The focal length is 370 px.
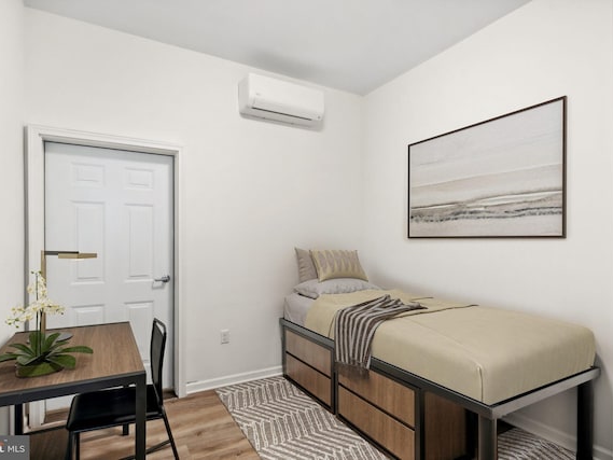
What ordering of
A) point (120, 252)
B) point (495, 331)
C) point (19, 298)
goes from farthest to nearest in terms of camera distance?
point (120, 252) → point (19, 298) → point (495, 331)

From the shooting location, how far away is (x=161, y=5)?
243 cm

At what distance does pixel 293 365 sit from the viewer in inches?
123

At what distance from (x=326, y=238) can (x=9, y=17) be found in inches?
111

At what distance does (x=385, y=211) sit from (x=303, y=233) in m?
0.84

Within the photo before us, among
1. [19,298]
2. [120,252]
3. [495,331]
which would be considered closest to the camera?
[495,331]

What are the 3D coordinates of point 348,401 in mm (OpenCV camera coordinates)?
(274, 1119, 2390)

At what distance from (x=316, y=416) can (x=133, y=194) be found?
215cm

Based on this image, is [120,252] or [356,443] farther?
[120,252]

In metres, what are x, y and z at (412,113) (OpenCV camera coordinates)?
(0.96, -1.06, 3.34)

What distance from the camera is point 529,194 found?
241 cm

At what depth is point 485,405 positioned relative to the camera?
1.54 meters

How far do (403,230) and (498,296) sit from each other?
1.04m

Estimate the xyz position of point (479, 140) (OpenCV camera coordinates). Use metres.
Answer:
(1.28, -0.66, 2.73)

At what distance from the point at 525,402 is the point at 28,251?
297 centimetres

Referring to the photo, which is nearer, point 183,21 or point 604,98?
point 604,98

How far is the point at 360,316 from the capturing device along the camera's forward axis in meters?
2.29

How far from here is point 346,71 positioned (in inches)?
133

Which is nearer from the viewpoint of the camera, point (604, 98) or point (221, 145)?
point (604, 98)

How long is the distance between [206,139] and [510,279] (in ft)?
8.34

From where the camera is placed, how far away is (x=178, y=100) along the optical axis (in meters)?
2.93

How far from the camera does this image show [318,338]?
2.68 metres

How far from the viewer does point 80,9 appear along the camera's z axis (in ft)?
8.04
